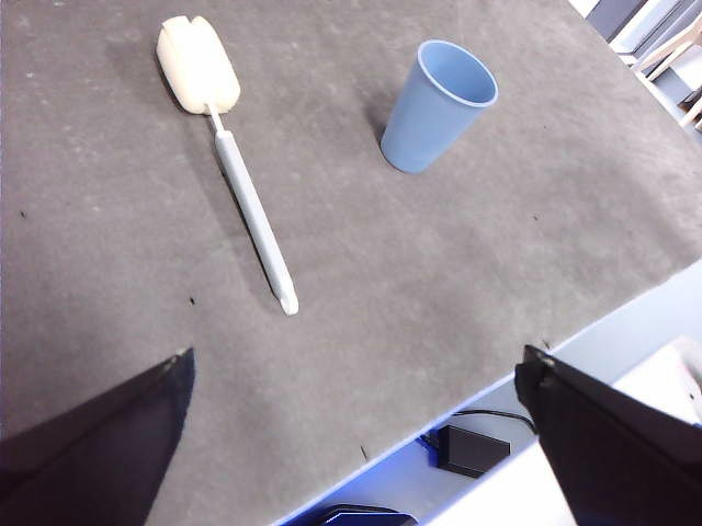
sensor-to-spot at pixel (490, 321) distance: 45.7 centimetres
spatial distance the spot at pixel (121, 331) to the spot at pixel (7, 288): 7.1 centimetres
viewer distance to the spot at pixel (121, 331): 32.2 centimetres
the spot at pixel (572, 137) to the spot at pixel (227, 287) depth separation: 33.3 centimetres
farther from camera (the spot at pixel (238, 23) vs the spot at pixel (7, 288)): the spot at pixel (238, 23)
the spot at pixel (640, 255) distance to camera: 61.3 centimetres
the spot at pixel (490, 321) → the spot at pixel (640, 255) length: 27.9 centimetres
